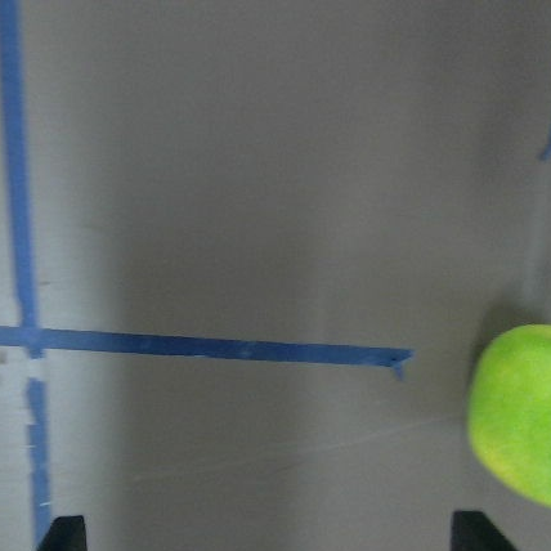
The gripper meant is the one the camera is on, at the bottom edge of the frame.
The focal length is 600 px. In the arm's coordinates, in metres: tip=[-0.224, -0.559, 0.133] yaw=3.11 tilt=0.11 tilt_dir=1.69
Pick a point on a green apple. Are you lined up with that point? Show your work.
Green apple: pixel (547, 393)
Spot straight below the gripper: (240, 366)
Error right in the picture: about 0.122 m
Error up in the picture: about 0.004 m
Picture right, in the arm's axes = (cos(yaw), sin(yaw)) = (cos(3.11), sin(3.11)) = (-1.000, 0.032)
Picture up, in the arm's axes = (-sin(yaw), cos(yaw)) = (-0.032, -1.000)
Move = error right * picture right + error up * picture up = 0.122 * (-1.000, 0.032) + 0.004 * (-0.032, -1.000) = (-0.122, 0.000) m
Goal = tip + move = (-0.224, -0.559) + (-0.122, 0.000) = (-0.346, -0.559) m
Distance to move = sqrt((-0.122)^2 + 0.000^2) = 0.122 m
Lined up (within 0.02 m)? 0.122 >= 0.02, so no
